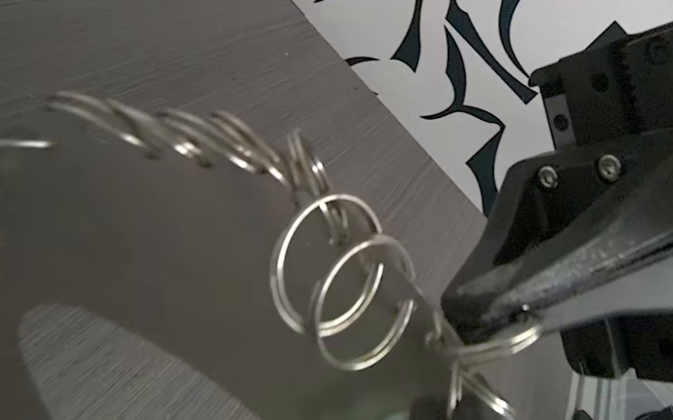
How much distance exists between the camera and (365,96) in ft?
2.439

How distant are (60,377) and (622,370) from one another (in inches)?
13.14

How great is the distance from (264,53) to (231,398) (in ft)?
1.263

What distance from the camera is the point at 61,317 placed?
0.401 m

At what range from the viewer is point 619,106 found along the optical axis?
0.151m

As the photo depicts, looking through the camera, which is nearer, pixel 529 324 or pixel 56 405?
pixel 529 324

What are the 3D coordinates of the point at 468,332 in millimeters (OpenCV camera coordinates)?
(29, 23, 116)

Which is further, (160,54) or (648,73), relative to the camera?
(160,54)

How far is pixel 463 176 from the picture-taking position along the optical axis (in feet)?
2.672

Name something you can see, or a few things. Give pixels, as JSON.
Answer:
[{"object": "thin grey band hoop", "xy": [372, 243]}]

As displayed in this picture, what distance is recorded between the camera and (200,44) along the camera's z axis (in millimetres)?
614

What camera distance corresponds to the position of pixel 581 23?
0.637 m

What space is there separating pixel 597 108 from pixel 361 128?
1.799ft

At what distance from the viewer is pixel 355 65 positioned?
829mm

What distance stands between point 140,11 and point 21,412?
14.67 inches

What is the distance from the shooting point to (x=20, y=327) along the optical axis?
1.269 feet

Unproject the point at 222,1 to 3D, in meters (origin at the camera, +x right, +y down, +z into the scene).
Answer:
(-0.134, -0.243, 0.676)
